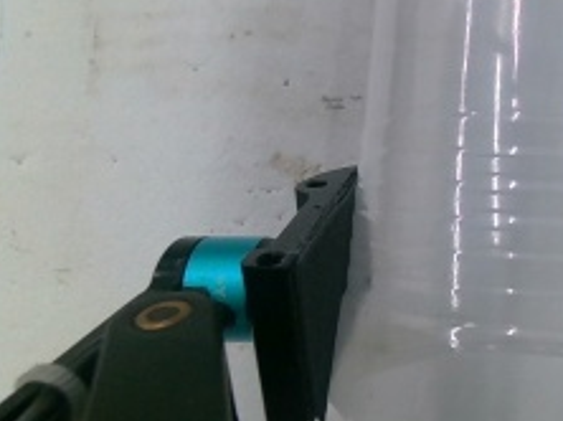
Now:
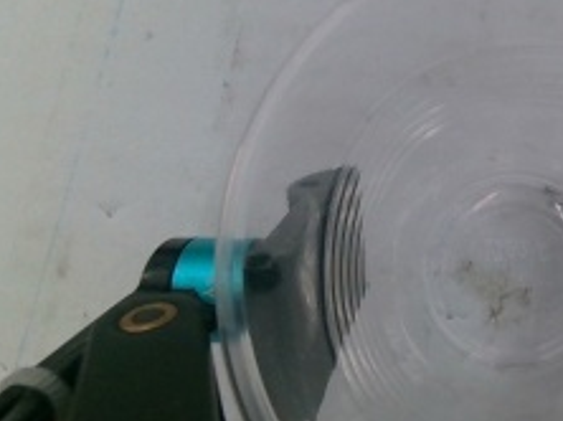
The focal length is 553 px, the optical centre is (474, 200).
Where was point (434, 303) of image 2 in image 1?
[257, 184]
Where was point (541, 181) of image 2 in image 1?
[320, 94]
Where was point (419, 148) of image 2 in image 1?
[234, 85]
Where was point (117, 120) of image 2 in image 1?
[14, 96]
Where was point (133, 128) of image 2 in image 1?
[27, 100]
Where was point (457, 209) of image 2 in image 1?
[265, 121]
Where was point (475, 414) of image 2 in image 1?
hidden
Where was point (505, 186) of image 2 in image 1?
[296, 101]
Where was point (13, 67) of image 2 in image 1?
out of view
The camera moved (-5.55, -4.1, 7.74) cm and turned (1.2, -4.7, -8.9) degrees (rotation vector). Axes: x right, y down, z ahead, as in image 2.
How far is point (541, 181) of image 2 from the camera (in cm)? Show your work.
In image 1: (320, 94)
Lens distortion: small
Corrected for the turn = (320, 94) rotated by (-1.2, 4.7, 8.9) degrees = (385, 89)
Shift in x = 385 - 541 = -156 px
Pixels from centre = 385 - 474 = -89 px
Depth = (focal length * move right - pixels from centre * move ahead) / shift = (553 * (-5.55) - (-89) * 7.74) / (-156) = (-3069.15 - (-688.86)) / (-156) = -2380.29 / (-156) = 15.3 cm
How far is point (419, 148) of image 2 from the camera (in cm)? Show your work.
In image 1: (234, 85)
Lens distortion: small
Corrected for the turn = (234, 85) rotated by (-1.2, 4.7, 8.9) degrees = (306, 69)
Shift in x = 306 - 419 = -113 px
Pixels from centre = 306 - 474 = -168 px
Depth = (focal length * move right - pixels from centre * move ahead) / shift = (553 * (-5.55) - (-168) * 7.74) / (-113) = (-3069.15 - (-1300.32)) / (-113) = -1768.83 / (-113) = 15.7 cm
